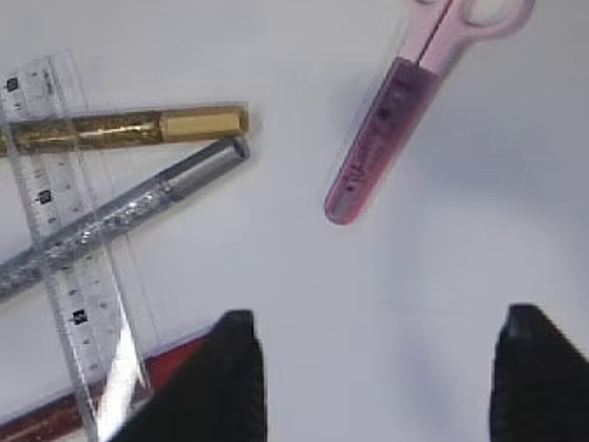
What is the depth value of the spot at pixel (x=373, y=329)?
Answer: ~32.6 cm
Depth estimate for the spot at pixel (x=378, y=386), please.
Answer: ~32.4 cm
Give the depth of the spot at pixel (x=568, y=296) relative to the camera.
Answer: ~30.6 cm
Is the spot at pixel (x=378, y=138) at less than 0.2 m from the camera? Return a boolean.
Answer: False
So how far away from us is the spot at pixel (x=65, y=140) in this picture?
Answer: ~36.1 cm
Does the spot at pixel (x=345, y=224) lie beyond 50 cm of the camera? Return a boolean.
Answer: False
